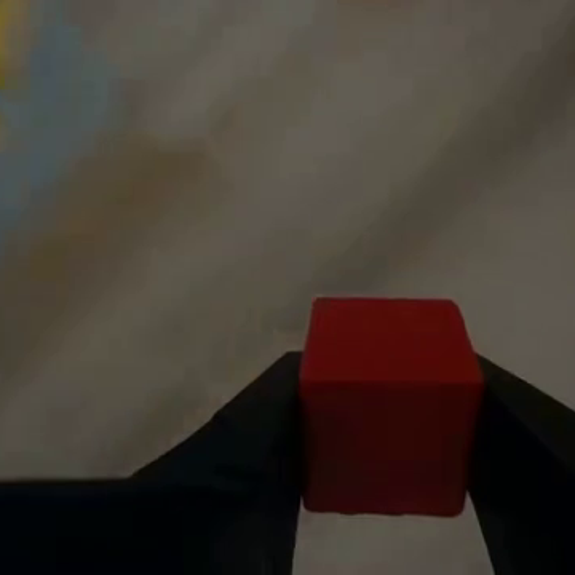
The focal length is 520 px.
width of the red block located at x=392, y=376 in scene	3.0 centimetres
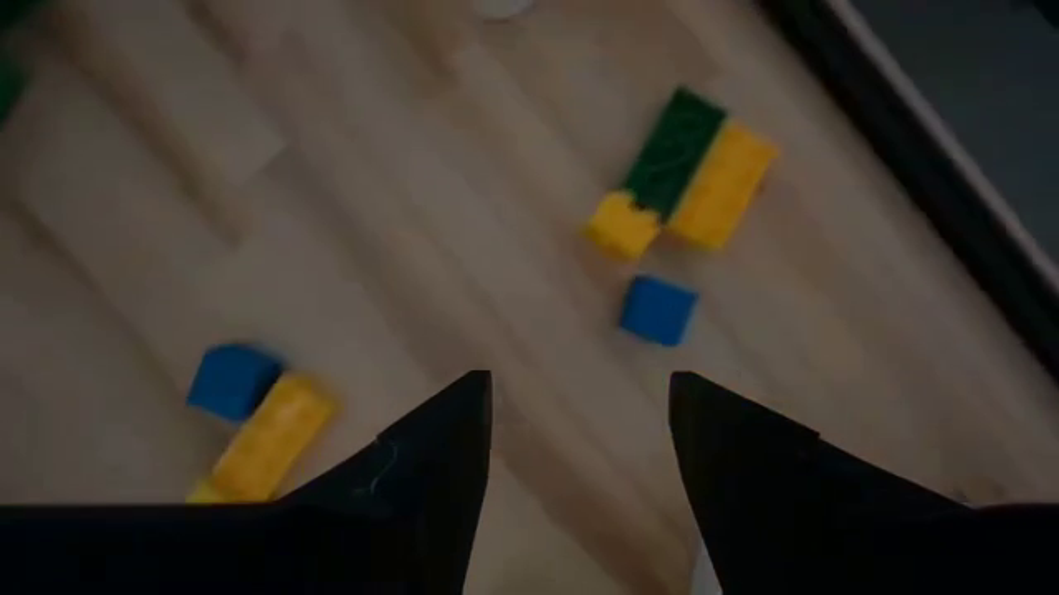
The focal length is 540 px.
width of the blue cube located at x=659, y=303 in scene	3.2 centimetres
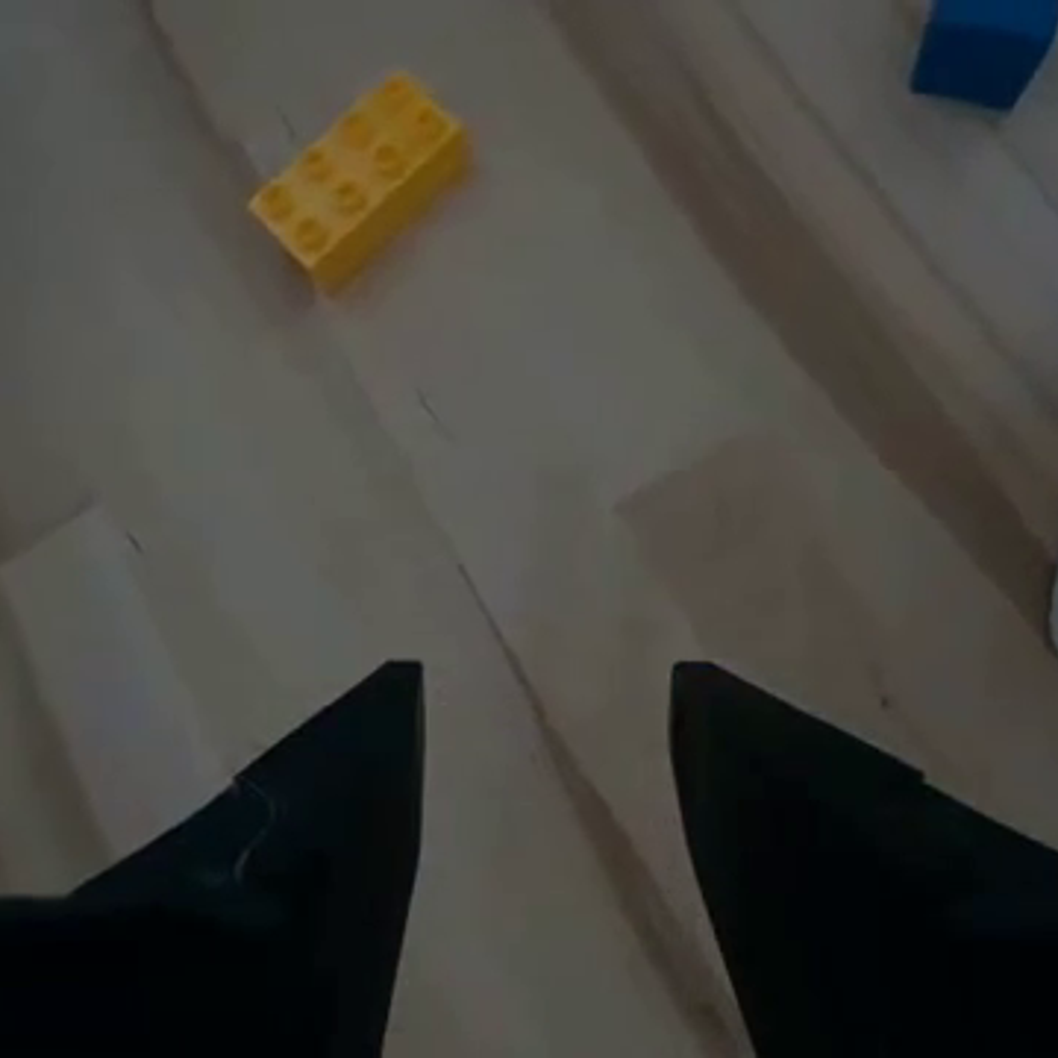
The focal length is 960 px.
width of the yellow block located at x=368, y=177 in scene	3.6 centimetres
